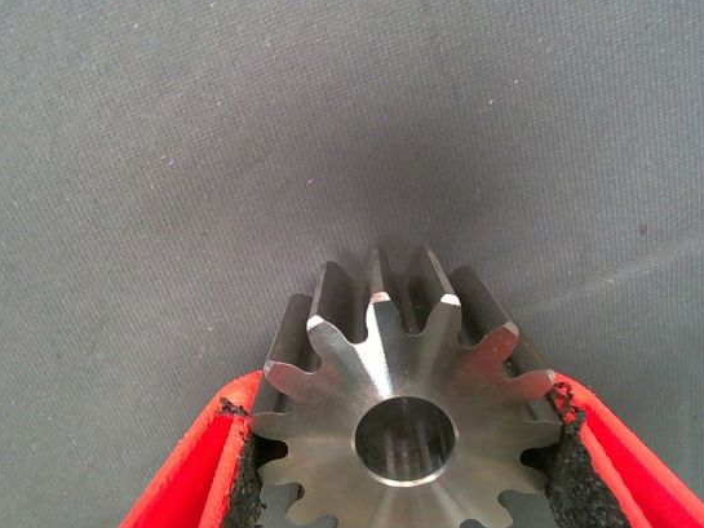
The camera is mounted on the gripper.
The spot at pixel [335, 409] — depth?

Estimated at 7.6cm.

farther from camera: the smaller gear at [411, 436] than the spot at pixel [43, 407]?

nope

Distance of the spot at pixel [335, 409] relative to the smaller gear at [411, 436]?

I get 1.5cm.

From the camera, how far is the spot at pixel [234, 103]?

I'd say 10.1cm.

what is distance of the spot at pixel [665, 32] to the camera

Depth: 9.9cm.

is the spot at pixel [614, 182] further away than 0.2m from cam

nope

